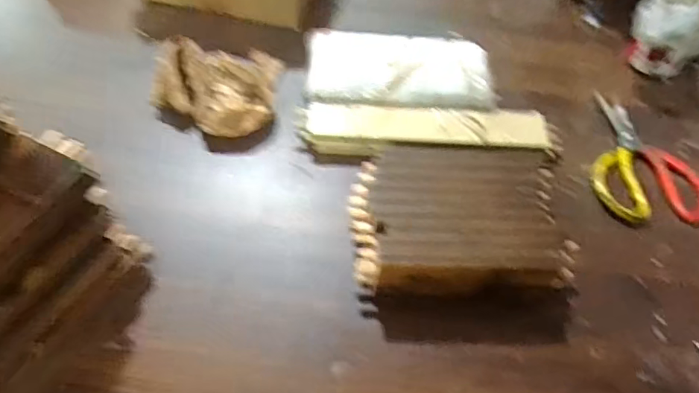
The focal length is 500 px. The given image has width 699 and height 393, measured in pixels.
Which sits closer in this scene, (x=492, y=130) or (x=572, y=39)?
(x=492, y=130)

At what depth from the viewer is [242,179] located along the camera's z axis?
1.906ft

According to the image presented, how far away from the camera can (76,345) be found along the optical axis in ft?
1.42

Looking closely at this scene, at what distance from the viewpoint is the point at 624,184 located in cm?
59.6

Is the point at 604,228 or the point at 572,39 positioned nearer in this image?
the point at 604,228

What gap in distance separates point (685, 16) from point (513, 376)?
19.86 inches

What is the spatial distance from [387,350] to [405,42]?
0.37 m

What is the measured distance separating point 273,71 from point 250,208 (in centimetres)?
19.5

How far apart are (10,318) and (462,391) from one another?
0.38m

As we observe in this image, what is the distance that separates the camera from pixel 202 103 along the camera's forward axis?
1.911 ft

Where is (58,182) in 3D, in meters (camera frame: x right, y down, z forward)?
(-0.216, -0.010, 0.369)

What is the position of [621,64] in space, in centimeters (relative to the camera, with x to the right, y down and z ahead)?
(39.4, -19.2, 72.3)

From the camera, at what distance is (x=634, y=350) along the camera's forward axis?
49.4 centimetres

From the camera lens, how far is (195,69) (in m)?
0.58

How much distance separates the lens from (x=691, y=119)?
69.8 cm

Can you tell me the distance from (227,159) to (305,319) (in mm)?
222

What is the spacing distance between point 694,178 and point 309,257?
0.47 meters

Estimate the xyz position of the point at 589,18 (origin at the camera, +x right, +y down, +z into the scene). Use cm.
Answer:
(37.4, -27.8, 77.7)

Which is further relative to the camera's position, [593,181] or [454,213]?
[593,181]

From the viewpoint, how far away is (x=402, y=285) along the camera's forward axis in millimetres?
470

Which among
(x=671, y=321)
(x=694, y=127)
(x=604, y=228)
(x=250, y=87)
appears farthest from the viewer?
(x=694, y=127)

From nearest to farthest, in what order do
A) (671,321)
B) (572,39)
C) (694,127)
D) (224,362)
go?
1. (224,362)
2. (671,321)
3. (694,127)
4. (572,39)

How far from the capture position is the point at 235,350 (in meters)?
0.46
